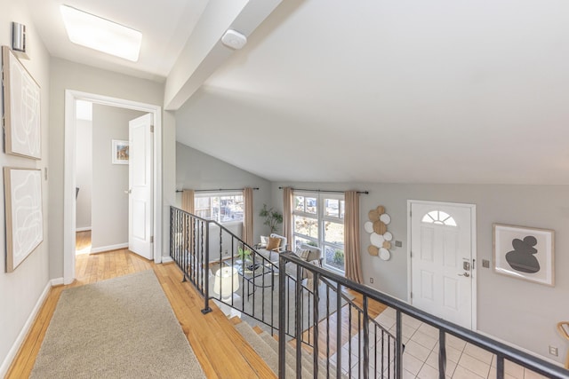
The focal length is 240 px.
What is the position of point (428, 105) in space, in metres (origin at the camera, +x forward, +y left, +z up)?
(2.22, -1.34, 0.79)

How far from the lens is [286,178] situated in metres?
7.37

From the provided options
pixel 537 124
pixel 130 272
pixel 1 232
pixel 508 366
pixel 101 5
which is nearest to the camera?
pixel 1 232

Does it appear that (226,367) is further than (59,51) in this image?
No

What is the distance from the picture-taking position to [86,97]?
8.70 feet

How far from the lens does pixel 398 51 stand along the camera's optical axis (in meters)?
1.74

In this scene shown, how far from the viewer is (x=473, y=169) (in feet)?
11.0

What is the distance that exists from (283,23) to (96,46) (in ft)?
6.23

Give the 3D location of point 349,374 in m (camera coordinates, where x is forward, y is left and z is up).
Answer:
(1.72, -0.47, -1.33)

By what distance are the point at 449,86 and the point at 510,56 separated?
0.39 meters

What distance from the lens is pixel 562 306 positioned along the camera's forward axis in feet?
10.4

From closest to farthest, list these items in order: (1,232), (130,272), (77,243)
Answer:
(1,232) → (130,272) → (77,243)

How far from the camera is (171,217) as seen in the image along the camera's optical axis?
3.11 meters

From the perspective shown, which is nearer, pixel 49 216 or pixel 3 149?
pixel 3 149

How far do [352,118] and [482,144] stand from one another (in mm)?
1449

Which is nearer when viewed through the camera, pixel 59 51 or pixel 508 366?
pixel 59 51

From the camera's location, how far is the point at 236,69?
7.99 ft

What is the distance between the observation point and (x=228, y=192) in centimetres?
767

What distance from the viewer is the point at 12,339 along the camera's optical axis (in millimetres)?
1508

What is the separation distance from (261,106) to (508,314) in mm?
4761

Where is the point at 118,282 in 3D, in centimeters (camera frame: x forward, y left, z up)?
(255, 178, -100)

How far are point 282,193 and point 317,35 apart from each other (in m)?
6.41

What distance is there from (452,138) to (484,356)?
3.31 meters
